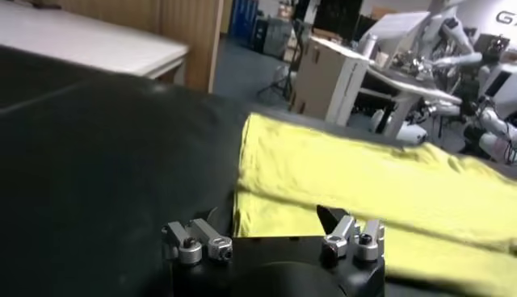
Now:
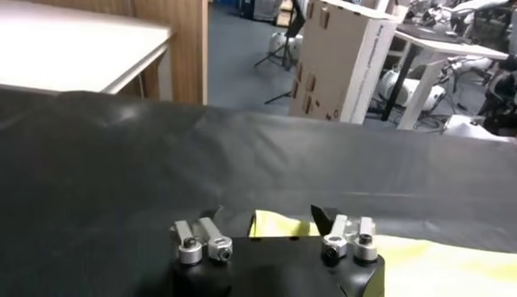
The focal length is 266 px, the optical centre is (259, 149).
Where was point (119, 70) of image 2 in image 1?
[149, 67]
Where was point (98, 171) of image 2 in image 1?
[141, 110]
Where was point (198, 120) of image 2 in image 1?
[202, 99]
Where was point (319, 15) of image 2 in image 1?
[312, 52]
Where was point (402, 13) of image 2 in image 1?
[383, 59]
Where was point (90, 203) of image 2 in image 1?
[138, 121]
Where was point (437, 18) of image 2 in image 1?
[420, 69]
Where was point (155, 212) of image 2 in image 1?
[173, 130]
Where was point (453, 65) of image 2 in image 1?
[429, 109]
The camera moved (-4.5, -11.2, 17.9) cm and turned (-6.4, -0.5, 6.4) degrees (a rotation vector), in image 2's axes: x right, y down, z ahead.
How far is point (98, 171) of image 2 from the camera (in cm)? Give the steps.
Same point in image 1: (141, 110)
Lens distortion: small
Without the rotation = (141, 110) rotated by (6.4, 0.5, -6.4) degrees = (136, 93)
Disparity in y = 93 - 171 = -78 px
Pixels from centre = 93 - 149 = -56 px
Depth = (focal length · move down - pixels from centre · move ahead) / disparity = (266 · (-11.2) - (-56) · 17.9) / (-78) = (-2979.2 - (-1002.4)) / (-78) = -1976.8 / (-78) = 25.3 cm
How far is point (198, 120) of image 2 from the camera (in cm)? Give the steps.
Same point in image 1: (202, 99)
Lens distortion: small
Without the rotation = (202, 99) rotated by (6.4, 0.5, -6.4) degrees = (196, 74)
Disparity in y = 74 - 120 = -46 px
Pixels from centre = 74 - 149 = -75 px
Depth = (focal length · move down - pixels from centre · move ahead) / disparity = (266 · (-11.2) - (-75) · 17.9) / (-46) = (-2979.2 - (-1342.5)) / (-46) = -1636.7 / (-46) = 35.6 cm
